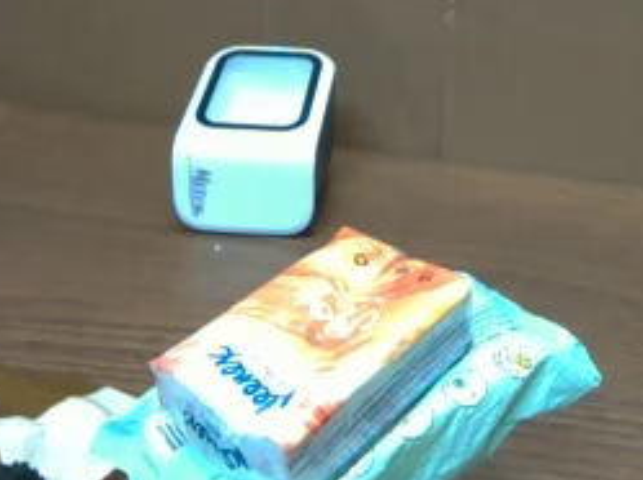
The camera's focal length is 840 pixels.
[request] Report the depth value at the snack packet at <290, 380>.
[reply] I'd say 0.204 m.
